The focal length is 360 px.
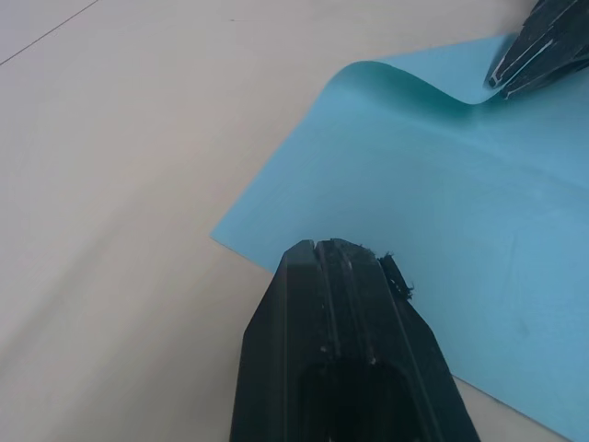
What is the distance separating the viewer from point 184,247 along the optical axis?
0.12 metres

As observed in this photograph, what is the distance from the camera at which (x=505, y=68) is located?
0.12 meters

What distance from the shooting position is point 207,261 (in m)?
0.11

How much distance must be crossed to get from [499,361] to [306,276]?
0.06 meters

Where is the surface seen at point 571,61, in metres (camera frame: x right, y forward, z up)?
(0.082, 0.106, 0.047)

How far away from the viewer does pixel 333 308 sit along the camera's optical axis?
0.205 ft

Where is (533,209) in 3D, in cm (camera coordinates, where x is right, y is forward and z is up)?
(7.3, 10.9, 0.3)

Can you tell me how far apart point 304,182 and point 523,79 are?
0.248 ft

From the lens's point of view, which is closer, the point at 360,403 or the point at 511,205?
the point at 360,403

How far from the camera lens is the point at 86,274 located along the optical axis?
11.6 cm

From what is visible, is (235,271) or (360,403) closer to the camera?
(360,403)

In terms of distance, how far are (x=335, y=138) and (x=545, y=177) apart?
0.07 metres

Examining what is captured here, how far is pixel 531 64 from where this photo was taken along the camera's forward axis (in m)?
0.11

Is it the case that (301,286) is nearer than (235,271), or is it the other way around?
(301,286)

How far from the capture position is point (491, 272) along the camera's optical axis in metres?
0.10

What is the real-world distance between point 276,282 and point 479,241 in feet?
0.21

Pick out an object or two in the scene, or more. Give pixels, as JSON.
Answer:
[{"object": "sheet", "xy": [442, 231]}]

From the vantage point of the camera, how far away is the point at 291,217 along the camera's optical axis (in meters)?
0.12
